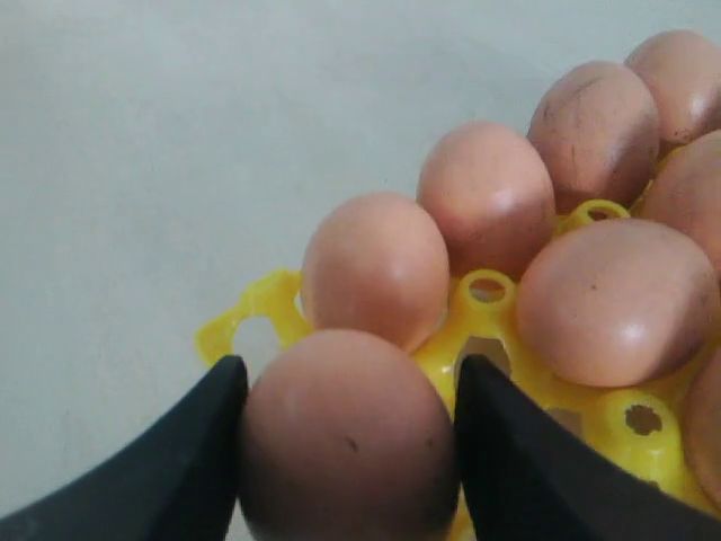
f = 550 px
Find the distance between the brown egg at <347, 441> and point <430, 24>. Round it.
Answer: approx. 0.36 m
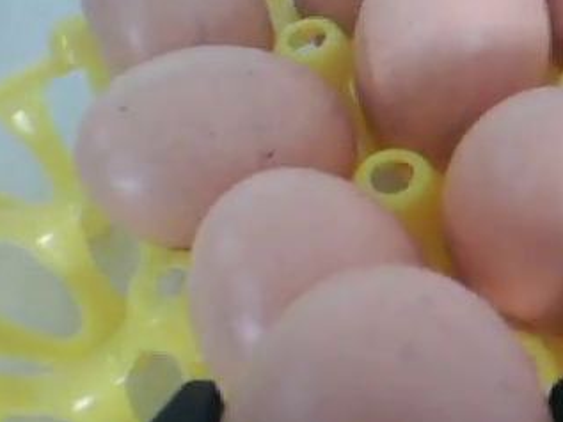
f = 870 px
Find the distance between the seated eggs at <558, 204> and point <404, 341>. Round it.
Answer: approx. 0.06 m
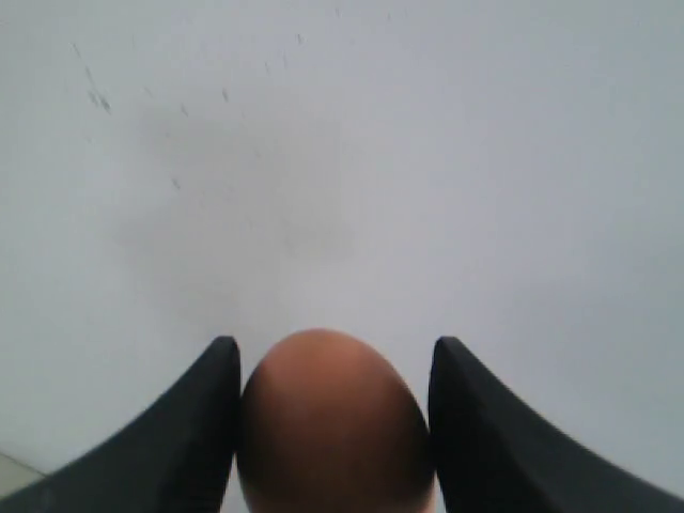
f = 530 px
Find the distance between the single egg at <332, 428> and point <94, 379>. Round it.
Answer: approx. 0.41 m
